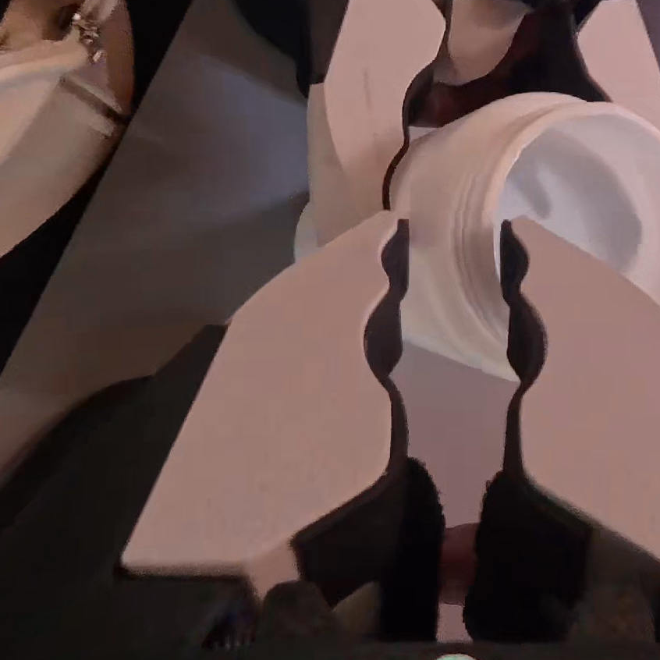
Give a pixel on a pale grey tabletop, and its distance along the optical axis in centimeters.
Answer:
(225,162), 30.4 centimeters

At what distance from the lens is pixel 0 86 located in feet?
0.65

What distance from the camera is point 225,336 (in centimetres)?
9.8

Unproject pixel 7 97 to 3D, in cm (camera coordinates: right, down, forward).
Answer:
(-9.2, -7.1, 20.4)

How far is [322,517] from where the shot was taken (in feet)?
0.23

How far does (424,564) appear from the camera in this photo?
329mm

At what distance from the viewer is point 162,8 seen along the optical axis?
299 mm

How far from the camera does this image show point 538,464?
0.237ft

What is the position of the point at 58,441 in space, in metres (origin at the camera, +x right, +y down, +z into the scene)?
(-0.108, 0.043, 0.301)

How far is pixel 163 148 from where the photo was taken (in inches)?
11.73

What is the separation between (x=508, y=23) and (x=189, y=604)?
18.2cm

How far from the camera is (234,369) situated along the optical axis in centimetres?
9.2
